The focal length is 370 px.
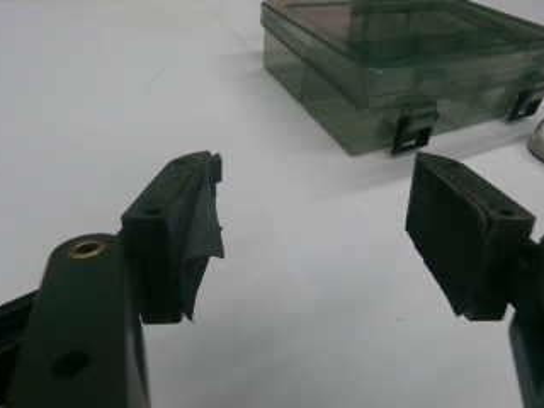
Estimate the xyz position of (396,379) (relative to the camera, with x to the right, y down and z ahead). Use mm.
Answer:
(46, 64, 131)

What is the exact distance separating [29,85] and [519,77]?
0.325m

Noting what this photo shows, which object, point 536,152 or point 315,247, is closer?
point 315,247

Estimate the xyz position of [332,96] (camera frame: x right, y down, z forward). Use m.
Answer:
(0.036, -0.065, 0.220)

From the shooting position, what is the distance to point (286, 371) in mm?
131

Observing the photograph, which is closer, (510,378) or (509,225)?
(509,225)

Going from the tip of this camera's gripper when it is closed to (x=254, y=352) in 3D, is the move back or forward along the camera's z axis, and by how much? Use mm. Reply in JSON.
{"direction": "forward", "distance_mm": 28}

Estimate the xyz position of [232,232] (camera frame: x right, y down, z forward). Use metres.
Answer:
(-0.018, 0.013, 0.174)

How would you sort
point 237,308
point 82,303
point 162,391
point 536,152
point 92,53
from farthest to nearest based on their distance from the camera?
point 92,53 → point 536,152 → point 237,308 → point 162,391 → point 82,303

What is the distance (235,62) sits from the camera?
298 mm

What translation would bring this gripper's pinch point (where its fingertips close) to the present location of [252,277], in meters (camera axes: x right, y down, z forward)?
(-0.019, 0.036, 0.050)

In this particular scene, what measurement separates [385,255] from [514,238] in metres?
0.099

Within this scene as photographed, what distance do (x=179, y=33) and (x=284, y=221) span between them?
232 mm

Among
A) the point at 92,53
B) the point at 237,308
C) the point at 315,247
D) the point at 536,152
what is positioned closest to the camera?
the point at 237,308

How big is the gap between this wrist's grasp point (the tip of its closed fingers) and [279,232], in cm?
7.1

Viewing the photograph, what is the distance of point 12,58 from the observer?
0.877 feet

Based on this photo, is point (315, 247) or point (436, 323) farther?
point (315, 247)

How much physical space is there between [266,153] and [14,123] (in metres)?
0.143

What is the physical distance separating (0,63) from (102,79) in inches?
2.70

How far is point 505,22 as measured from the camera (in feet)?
0.940

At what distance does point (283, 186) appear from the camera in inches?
7.85

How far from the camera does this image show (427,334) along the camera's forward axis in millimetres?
145

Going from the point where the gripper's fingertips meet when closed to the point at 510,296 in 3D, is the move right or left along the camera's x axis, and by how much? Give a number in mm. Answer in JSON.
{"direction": "right", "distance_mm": 40}

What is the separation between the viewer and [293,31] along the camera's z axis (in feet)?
0.770

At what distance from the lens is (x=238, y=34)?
336 millimetres

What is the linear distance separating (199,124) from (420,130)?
0.446 feet

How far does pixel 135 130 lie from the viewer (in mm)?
222
